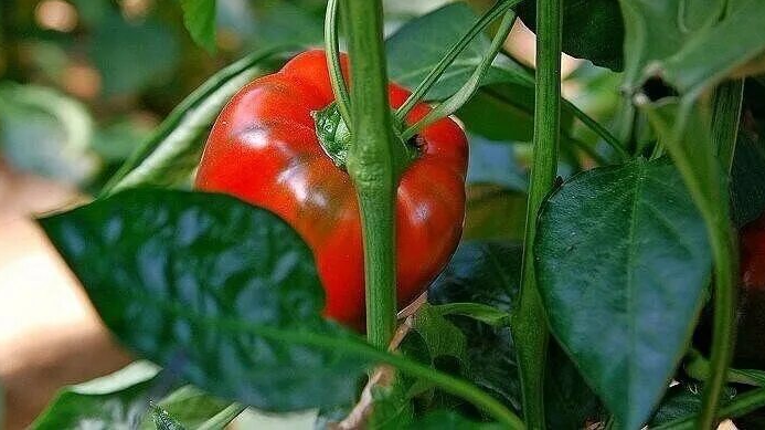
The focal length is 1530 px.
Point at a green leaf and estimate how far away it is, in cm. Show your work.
Pixel: (211, 295)
Opposite edges: (70, 211), (354, 384)
Apparent size = √((354 - 70)² + (384 - 211)²) = 333 px
Real size ≈ 9.5 cm
Depth = focal length · real size / apparent size = 1530 · 9.5 / 333 = 43.6 cm
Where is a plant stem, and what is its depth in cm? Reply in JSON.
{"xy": [369, 124], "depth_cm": 46.4}
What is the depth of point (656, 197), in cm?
46.4
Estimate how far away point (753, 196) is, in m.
0.575
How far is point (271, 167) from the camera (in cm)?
58.6
